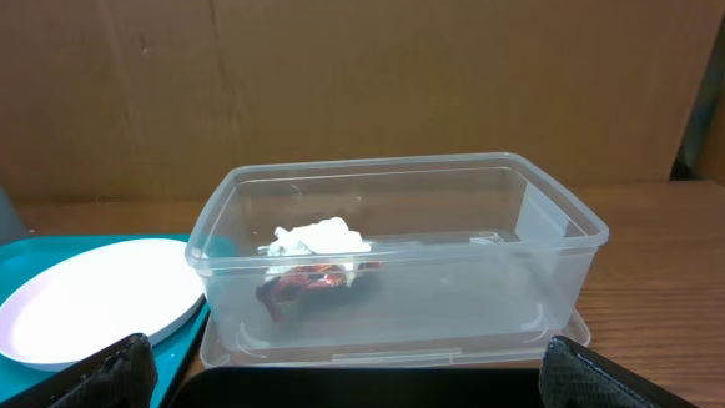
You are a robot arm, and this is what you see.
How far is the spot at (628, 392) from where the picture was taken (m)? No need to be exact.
0.07 m.
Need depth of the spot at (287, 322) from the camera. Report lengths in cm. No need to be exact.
31 cm.
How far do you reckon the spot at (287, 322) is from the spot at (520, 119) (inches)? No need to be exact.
18 in.
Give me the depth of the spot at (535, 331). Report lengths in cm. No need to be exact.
33 cm.
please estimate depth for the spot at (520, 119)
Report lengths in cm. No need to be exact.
59 cm.
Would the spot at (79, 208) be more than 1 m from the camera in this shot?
No.
